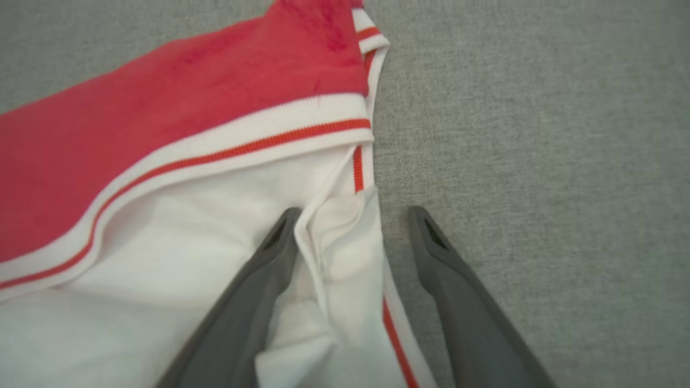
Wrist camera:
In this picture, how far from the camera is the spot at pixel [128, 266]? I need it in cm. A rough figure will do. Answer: 10
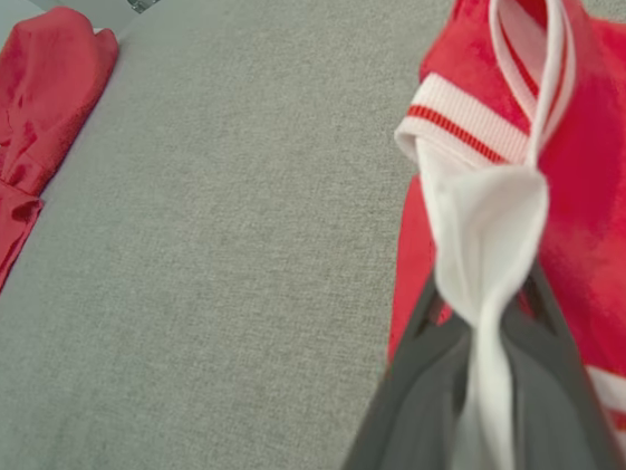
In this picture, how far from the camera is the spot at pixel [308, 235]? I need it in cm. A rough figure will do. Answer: 24
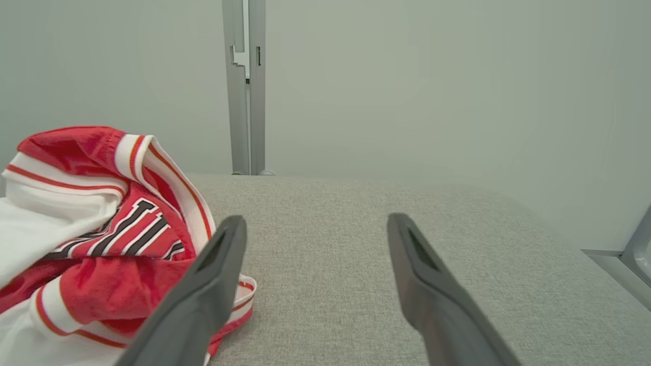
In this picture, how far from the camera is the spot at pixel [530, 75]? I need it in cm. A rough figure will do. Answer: 74
